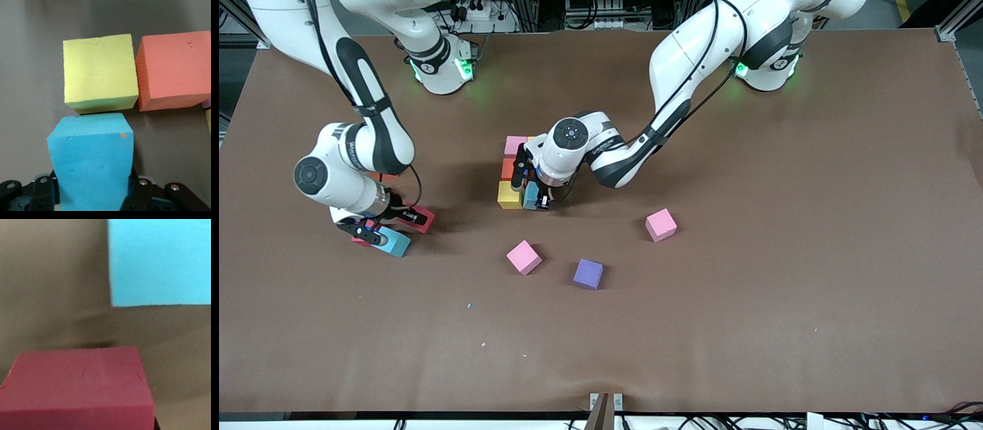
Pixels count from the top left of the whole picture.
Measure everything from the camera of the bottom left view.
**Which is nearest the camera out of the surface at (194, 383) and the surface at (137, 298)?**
surface at (137, 298)

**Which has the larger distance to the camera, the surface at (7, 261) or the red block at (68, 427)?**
surface at (7, 261)

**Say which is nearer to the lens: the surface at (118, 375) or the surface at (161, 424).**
surface at (118, 375)

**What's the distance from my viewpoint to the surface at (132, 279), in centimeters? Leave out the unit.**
13.8

